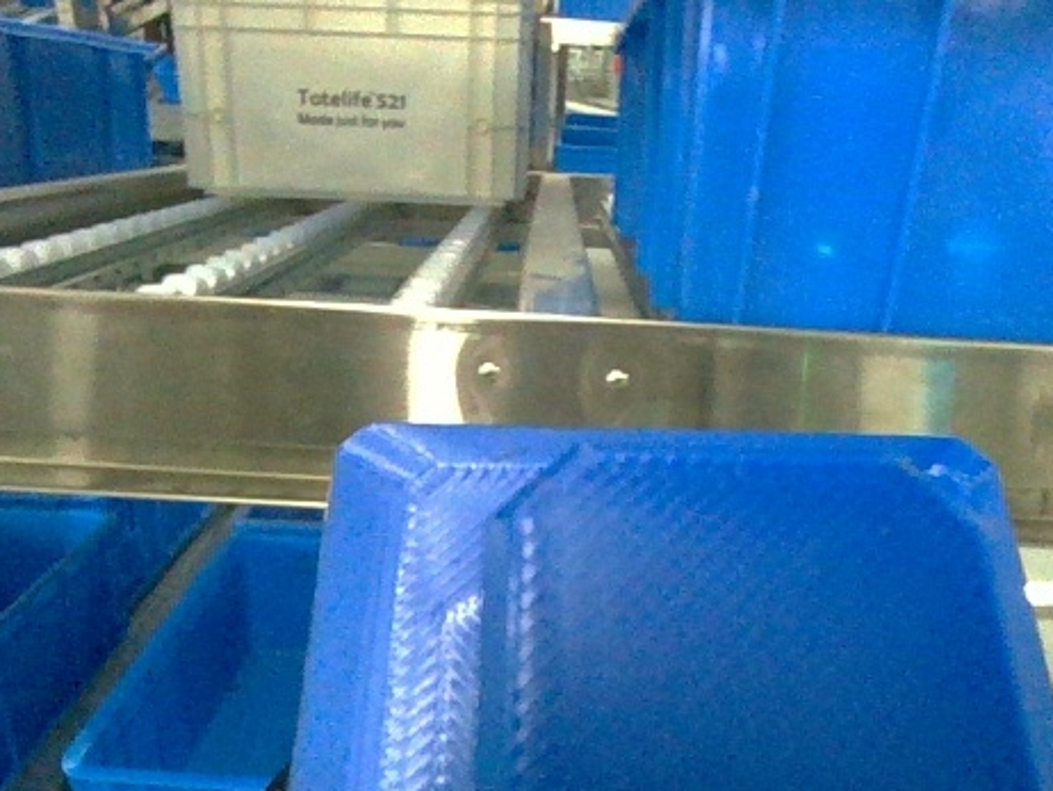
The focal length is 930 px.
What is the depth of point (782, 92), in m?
0.373
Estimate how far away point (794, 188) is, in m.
0.388
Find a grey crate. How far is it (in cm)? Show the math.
Position in the image: (354, 90)
Opposite edges: (179, 86), (530, 91)
Span in pixels = √((530 − 179)² + (91 − 86)²) = 351 px
Real span ≈ 36.5 cm
Distance from the camera = focal length × real span / span in pixels = 930 × 36.5 / 351 = 96.7 cm
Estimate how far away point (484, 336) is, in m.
0.400
